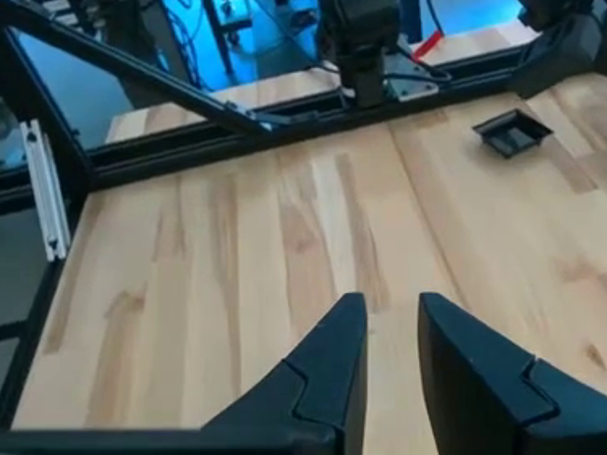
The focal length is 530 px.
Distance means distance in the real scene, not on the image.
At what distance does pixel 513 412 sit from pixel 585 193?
0.48 metres

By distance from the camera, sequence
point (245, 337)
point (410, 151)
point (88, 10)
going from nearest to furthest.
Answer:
1. point (245, 337)
2. point (410, 151)
3. point (88, 10)

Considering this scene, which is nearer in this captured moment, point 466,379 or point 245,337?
point 466,379

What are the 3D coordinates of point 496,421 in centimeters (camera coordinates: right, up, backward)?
(2.4, -2.4, -6.3)

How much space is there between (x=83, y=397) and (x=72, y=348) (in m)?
0.06

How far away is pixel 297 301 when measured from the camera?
46.1cm

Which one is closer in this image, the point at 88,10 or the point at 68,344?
the point at 68,344

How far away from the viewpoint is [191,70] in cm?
175.5

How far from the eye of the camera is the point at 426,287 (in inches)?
17.29

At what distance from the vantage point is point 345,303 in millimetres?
97

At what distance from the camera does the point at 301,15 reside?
282.0cm

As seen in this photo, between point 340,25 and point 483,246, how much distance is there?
0.28 metres

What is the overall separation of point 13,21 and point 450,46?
52.5 cm

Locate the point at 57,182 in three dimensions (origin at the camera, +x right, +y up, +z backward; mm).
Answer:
(-270, 50, -611)

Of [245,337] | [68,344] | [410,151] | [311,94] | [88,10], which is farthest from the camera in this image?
[88,10]

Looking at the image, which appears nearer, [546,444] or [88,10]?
[546,444]

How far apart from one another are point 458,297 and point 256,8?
2867mm

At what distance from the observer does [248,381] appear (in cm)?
41.4

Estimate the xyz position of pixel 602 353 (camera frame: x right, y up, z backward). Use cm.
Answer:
(21.4, -9.0, -35.6)

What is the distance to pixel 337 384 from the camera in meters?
0.07

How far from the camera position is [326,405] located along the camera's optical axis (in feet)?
0.21

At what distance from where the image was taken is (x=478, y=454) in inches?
2.76

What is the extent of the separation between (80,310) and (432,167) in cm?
37.6
